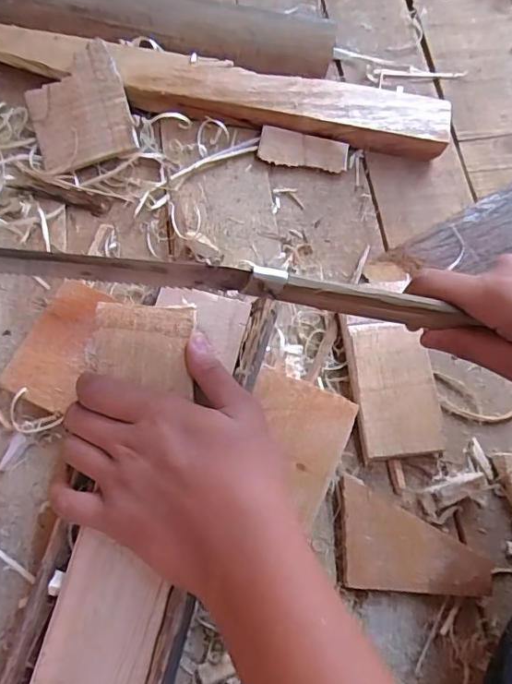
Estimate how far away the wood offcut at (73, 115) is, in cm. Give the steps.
Edges: (90, 41), (122, 156)
Actual size ≈ 10.4 cm
Apparent size = √((122 − 90)² + (156 − 41)²) = 119 px
Focal length ≈ 530 px
Distance from the camera = focal length × actual size ÷ apparent size = 530 × 10.4 ÷ 119 = 46.3 cm
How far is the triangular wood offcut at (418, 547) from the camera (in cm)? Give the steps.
Edges: (339, 562), (491, 562)
Actual size ≈ 10.2 cm
Apparent size = 491 − 339 = 152 px
Distance from the camera = focal length × actual size ÷ apparent size = 530 × 10.2 ÷ 152 = 35.6 cm
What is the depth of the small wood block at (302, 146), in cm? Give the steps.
Edges: (258, 142), (347, 163)
Actual size ≈ 8.2 cm
Apparent size = √((347 − 258)² + (163 − 142)²) = 91 px
Distance from the camera = focal length × actual size ÷ apparent size = 530 × 8.2 ÷ 91 = 47.8 cm
